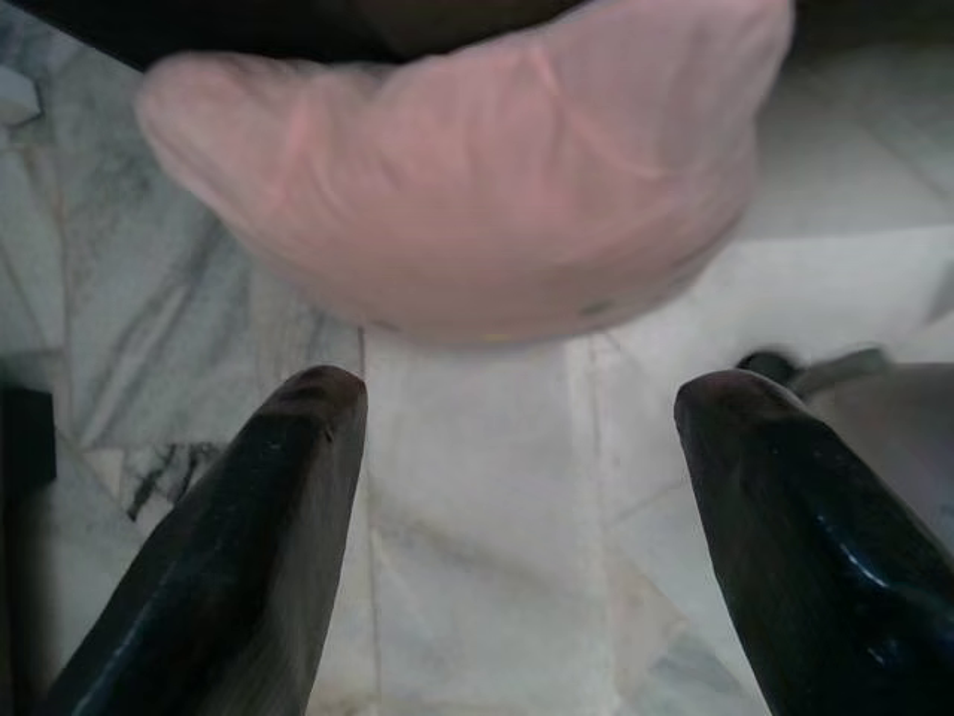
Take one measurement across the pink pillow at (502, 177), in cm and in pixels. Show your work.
True size ≈ 35.8 cm
Edges: (218, 215), (755, 145)
Apparent size = √((755 − 218)² + (215 − 145)²) = 542 px
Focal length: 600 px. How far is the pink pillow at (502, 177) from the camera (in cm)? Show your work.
Distance = focal length × true size ÷ apparent size = 600 × 35.8 ÷ 542 = 39.6 cm
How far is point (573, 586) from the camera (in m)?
0.62
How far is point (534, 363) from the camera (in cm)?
63.4
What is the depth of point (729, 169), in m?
0.38
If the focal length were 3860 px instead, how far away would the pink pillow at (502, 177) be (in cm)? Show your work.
Distance = focal length × true size ÷ apparent size = 3860 × 35.8 ÷ 542 = 255.0 cm
